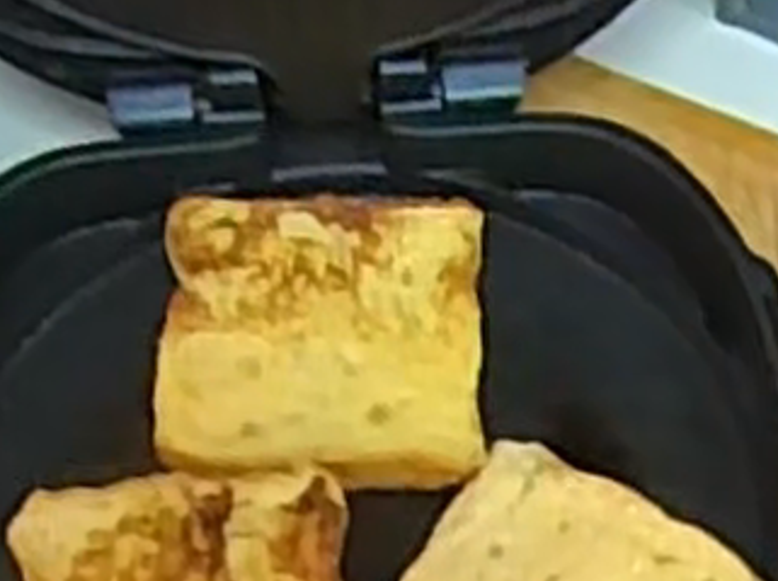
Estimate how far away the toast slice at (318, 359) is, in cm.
60.4
